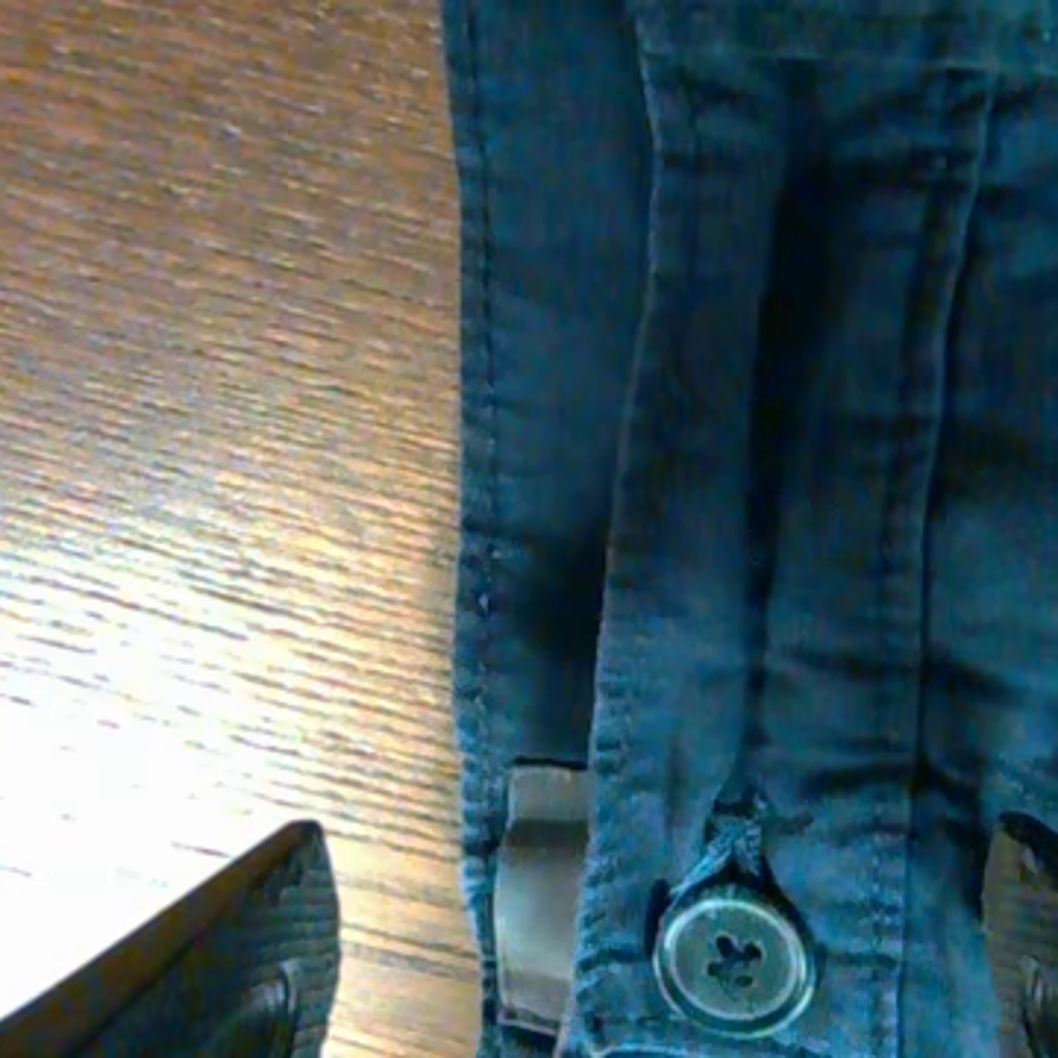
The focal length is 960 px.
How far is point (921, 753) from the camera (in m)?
0.107
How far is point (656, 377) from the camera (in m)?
0.097
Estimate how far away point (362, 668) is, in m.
0.116
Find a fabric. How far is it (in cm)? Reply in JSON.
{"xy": [1033, 321], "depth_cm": 9.4}
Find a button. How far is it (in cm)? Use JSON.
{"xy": [733, 965], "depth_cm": 11.0}
